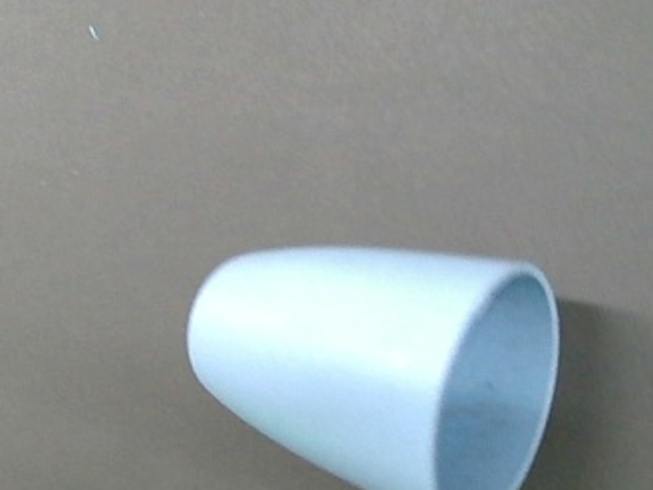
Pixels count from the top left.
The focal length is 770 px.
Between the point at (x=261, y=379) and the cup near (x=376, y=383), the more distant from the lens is the point at (x=261, y=379).
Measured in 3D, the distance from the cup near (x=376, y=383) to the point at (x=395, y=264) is 0.05 m.
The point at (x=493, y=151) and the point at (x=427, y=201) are 0.03 m apart.
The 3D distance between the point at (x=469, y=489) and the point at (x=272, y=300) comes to 0.08 m.
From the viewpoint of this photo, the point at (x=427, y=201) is 0.27 m away.
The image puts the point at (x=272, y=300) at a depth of 0.24 m.
